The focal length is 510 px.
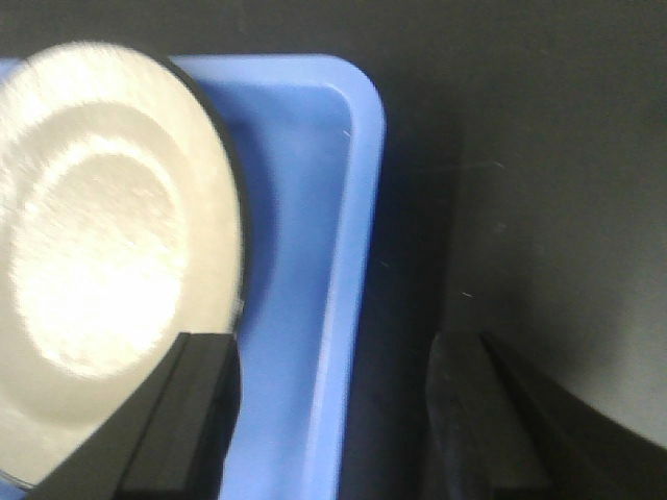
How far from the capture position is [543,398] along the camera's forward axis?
84 mm

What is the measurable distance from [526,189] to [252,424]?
174mm

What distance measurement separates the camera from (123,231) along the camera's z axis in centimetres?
28.4

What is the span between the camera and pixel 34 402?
28.0 centimetres

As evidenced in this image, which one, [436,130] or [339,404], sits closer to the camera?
[339,404]

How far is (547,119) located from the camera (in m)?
0.236

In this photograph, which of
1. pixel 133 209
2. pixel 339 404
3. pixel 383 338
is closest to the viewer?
pixel 339 404

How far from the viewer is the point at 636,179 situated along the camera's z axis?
0.695 ft

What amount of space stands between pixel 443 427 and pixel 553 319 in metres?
0.133

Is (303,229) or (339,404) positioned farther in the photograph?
(303,229)

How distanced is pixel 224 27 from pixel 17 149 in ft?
0.457

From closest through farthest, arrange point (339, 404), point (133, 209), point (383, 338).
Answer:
point (339, 404)
point (383, 338)
point (133, 209)

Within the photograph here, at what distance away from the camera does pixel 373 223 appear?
0.251 meters

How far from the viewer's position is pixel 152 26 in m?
0.336

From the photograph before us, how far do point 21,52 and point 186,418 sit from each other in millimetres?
393

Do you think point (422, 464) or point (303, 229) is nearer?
point (422, 464)

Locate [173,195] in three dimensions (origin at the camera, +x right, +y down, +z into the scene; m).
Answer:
(-0.083, -0.020, 0.270)

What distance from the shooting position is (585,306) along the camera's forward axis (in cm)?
20.6

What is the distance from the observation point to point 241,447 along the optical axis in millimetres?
262

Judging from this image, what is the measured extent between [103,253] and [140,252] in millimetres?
26

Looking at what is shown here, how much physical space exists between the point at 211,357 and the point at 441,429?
46 millimetres

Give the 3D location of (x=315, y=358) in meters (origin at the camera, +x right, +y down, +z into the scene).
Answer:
(-0.009, 0.062, 0.258)

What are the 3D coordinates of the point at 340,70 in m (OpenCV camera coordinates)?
(0.003, -0.073, 0.230)
